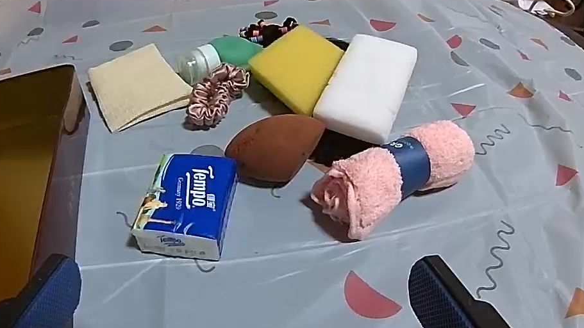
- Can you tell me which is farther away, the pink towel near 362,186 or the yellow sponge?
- the yellow sponge
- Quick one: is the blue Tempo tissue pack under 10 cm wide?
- yes
